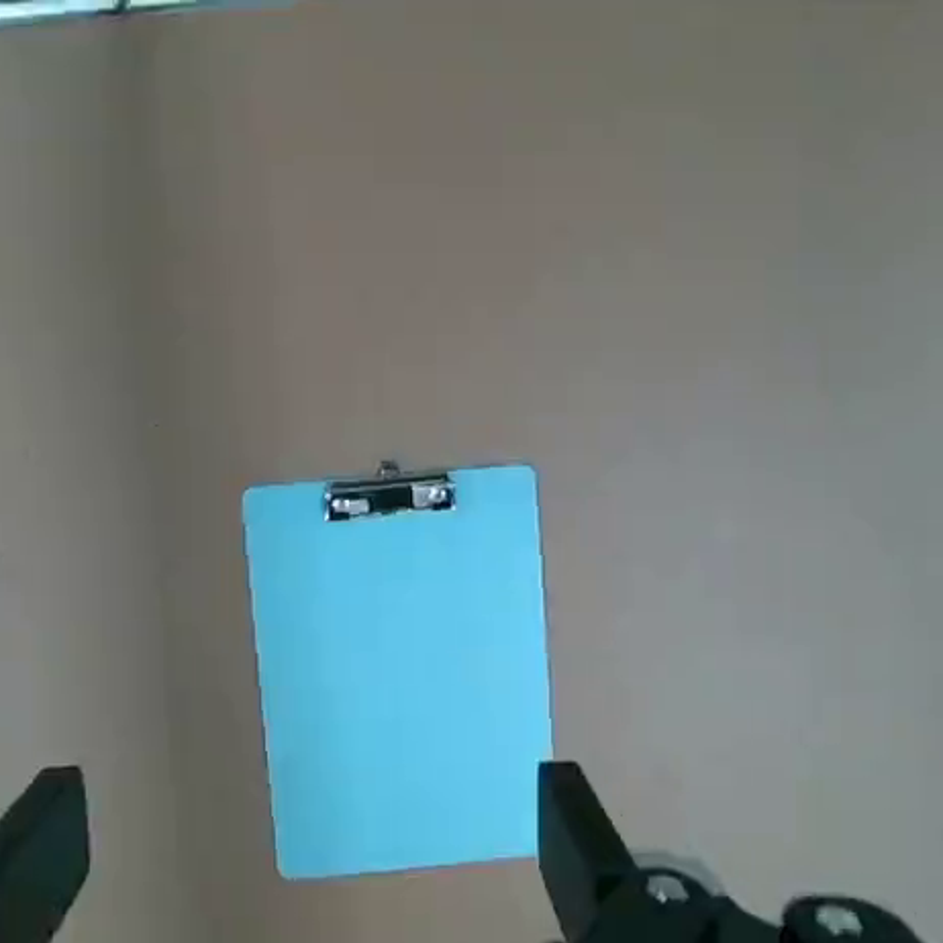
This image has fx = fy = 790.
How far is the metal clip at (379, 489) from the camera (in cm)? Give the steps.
True size ≈ 9.6 cm
Endpoints: (325, 496), (453, 481)
Size in the image = √((453 - 325)² + (496 - 481)²) = 129 px
Depth = focal length · true size / size in the image = 790 · 9.6 / 129 = 58.8 cm
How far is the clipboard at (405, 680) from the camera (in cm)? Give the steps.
True size ≈ 31.2 cm
Endpoints: (386, 464), (423, 866)
Size in the image = √((423 - 386)² + (866 - 464)²) = 404 px
Depth = focal length · true size / size in the image = 790 · 31.2 / 404 = 61.0 cm
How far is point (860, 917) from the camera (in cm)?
9.1
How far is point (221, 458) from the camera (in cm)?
59.1
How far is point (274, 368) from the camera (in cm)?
58.8
